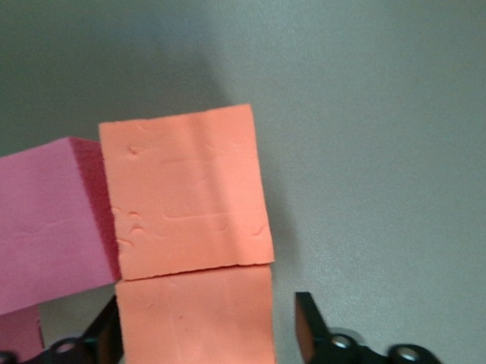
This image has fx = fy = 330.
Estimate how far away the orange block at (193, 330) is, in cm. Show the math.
Physical span ≈ 5.8 cm
Endpoints: (122, 337), (272, 324)
Span in the image = sqrt((272 - 122)^2 + (337 - 324)^2) = 151 px
Distance = focal length * physical span / span in the image = 330 * 5.8 / 151 = 12.7 cm
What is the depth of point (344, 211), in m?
0.18
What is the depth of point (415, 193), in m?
0.18
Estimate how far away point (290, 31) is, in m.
0.18
